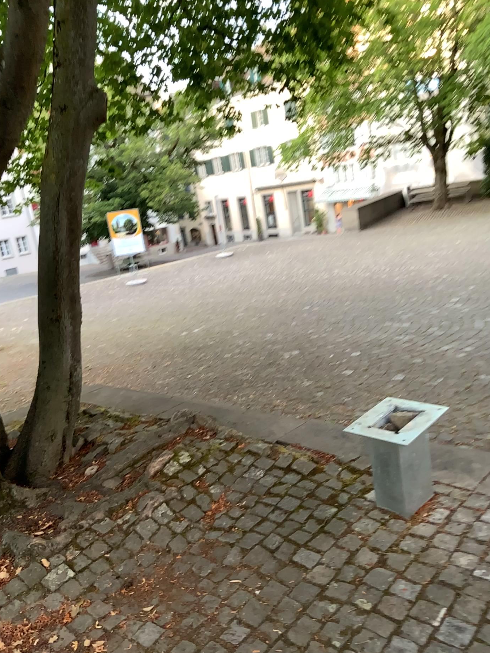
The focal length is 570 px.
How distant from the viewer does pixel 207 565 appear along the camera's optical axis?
235 cm

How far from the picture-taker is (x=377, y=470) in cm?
248

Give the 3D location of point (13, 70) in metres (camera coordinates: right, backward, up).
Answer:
(-0.81, -1.98, 0.90)

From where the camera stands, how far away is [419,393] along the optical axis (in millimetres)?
4273

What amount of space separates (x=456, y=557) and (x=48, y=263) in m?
2.52

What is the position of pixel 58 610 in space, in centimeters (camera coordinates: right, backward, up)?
(-73, -224, -112)

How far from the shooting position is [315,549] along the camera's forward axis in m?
2.30

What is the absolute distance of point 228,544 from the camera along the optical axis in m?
2.44

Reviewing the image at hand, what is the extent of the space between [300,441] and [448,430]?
98 centimetres

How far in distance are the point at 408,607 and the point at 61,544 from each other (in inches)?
60.2

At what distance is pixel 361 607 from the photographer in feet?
6.48

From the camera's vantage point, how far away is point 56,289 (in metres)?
3.23

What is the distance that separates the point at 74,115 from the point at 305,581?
8.50 ft

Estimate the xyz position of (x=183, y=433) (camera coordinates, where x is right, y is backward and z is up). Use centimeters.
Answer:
(-37, -342, -65)

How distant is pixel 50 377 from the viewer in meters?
3.29

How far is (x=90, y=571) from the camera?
2.41 meters

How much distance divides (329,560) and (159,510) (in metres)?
0.90

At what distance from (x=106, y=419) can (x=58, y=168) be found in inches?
65.9
